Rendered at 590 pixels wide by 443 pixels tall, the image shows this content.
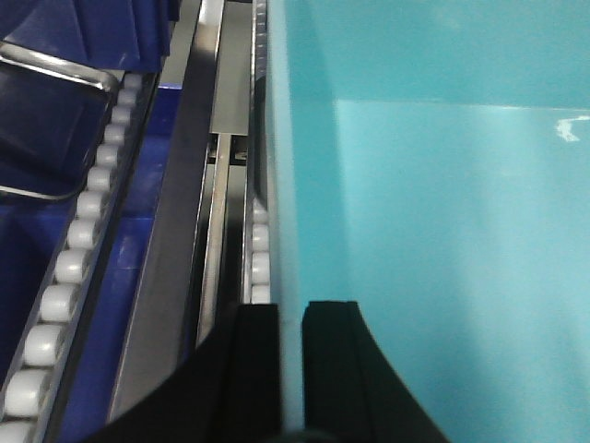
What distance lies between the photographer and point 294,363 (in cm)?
9.0

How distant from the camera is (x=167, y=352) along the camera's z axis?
32.5 cm

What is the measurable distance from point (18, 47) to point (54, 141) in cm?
12.8

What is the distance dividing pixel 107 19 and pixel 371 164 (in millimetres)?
417

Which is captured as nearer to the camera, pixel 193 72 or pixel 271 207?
pixel 271 207

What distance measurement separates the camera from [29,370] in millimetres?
338

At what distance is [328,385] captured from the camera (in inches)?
3.26

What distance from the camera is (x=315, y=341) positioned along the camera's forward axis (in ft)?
0.313

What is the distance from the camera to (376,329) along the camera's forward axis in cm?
20.9

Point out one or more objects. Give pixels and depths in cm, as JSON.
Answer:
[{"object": "roller track", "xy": [64, 267], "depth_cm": 40.1}]

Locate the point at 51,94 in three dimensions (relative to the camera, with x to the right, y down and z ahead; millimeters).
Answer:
(-273, -125, 534)

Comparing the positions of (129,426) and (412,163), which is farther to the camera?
(412,163)

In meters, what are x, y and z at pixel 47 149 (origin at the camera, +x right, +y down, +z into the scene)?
(-0.257, -0.057, 0.495)

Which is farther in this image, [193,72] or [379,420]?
[193,72]

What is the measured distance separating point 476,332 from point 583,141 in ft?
0.376

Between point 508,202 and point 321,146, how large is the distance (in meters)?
0.090

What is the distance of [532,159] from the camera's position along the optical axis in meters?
0.221

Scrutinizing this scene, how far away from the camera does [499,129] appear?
0.741 ft
